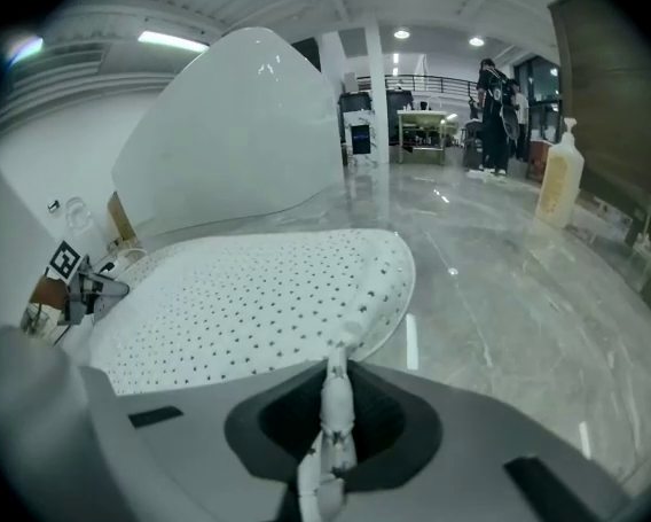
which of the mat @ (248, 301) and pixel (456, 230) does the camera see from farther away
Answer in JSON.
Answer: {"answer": "pixel (456, 230)"}
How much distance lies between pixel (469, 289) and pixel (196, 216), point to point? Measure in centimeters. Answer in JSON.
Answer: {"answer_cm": 86.5}
